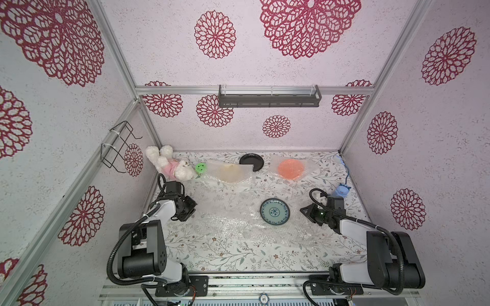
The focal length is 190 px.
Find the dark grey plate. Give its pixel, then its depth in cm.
(250, 158), 118.0 cm
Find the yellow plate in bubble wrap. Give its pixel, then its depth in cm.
(228, 172), 110.0 cm
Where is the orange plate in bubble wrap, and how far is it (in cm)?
(293, 167), 110.8 cm
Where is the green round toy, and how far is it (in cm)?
(201, 167), 109.1 cm
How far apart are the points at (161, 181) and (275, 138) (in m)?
0.739
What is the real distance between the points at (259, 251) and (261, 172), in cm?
44.9
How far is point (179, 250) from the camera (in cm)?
84.5
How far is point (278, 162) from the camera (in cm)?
113.6
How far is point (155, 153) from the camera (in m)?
1.068
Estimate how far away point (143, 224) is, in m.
0.483
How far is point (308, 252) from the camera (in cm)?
84.1
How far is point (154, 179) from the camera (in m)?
1.151
